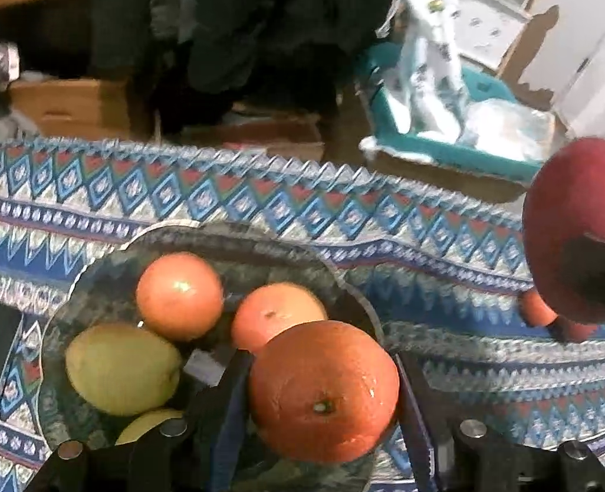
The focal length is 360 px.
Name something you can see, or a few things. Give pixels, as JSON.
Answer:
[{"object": "glass plate", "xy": [358, 304]}]

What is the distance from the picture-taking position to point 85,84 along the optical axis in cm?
59.2

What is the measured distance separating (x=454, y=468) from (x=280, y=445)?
4.7cm

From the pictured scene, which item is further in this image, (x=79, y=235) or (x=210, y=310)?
(x=79, y=235)

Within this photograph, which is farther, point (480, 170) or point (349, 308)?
point (480, 170)

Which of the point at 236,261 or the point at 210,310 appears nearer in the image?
the point at 210,310

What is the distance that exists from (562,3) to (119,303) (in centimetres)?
190.8

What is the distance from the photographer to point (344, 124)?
2.080ft

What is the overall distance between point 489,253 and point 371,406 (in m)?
0.344

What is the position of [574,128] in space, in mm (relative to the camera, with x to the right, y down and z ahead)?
(1420, -647, 1445)

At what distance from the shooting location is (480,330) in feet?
1.039

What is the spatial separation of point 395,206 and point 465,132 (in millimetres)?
326

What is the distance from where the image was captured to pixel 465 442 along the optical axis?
0.215 ft

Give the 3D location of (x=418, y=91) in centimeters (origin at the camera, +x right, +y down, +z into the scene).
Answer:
(18.3, -24.9, 52.2)

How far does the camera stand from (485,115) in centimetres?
53.6

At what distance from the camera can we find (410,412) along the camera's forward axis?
0.280 ft

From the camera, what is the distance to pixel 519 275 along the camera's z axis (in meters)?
0.370

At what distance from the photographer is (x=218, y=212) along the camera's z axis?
1.067 feet
